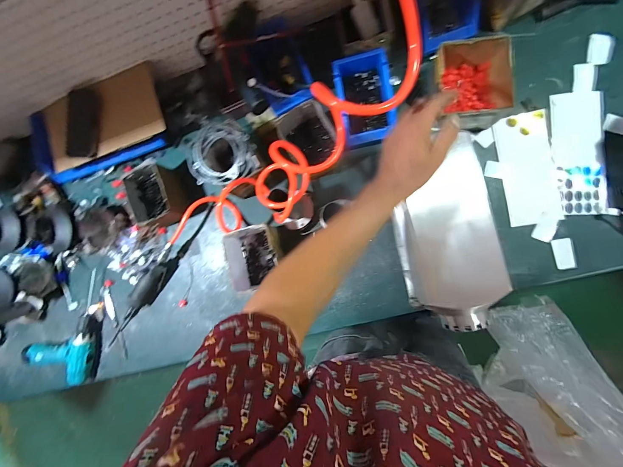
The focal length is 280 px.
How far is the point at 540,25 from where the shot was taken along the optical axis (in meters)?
0.62

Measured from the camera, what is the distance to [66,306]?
83.1cm

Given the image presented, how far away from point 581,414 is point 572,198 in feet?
2.02

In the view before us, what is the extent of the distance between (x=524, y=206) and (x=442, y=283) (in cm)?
33.2

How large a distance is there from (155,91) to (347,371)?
76.3 centimetres

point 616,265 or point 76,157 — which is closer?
point 616,265

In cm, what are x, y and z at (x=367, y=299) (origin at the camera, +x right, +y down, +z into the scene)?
(13.6, 15.9, 68.1)

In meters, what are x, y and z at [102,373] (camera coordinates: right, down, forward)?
(-0.600, 0.402, 0.812)

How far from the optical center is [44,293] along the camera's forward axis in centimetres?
79.9

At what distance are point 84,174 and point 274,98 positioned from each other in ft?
1.90

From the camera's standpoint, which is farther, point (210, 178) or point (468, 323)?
point (210, 178)

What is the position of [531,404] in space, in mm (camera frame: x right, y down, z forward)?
(905, 706, 1165)

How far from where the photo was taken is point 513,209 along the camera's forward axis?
63.2 centimetres

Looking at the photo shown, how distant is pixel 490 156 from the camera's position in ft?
2.11

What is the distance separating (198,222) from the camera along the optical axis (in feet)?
2.45

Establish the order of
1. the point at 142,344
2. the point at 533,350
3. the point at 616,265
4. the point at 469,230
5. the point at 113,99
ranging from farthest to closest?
1. the point at 533,350
2. the point at 142,344
3. the point at 113,99
4. the point at 616,265
5. the point at 469,230

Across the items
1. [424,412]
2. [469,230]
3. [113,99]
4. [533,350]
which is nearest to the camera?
[424,412]

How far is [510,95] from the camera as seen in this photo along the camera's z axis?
0.56 metres

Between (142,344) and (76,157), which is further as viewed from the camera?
(142,344)

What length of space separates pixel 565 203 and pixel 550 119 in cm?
18.7

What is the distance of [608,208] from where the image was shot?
58.7 cm

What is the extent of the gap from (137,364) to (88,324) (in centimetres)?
17.6

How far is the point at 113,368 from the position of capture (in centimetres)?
80.6
